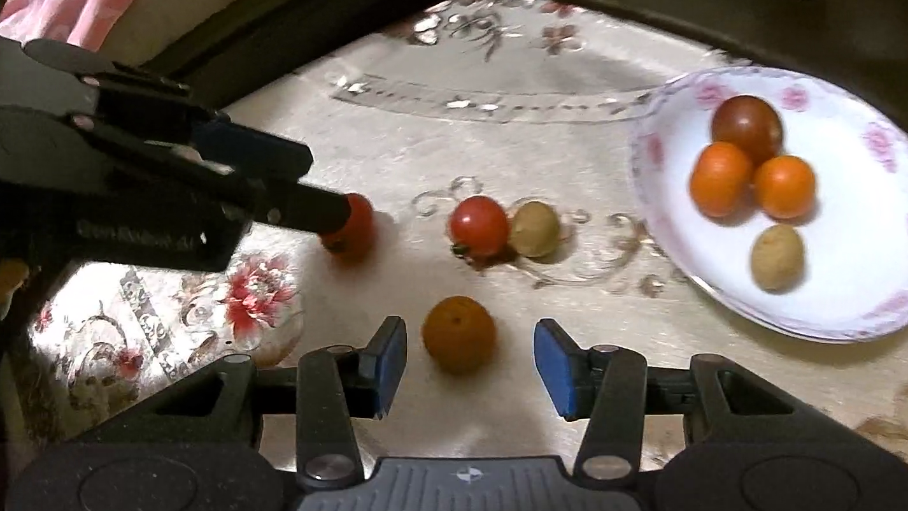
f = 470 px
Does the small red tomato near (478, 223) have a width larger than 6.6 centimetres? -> No.
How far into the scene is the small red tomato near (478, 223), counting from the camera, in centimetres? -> 21.6 centimetres.
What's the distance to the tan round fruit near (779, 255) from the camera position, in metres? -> 0.167 metres.
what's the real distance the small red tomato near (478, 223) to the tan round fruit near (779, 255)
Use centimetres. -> 13.5 centimetres.
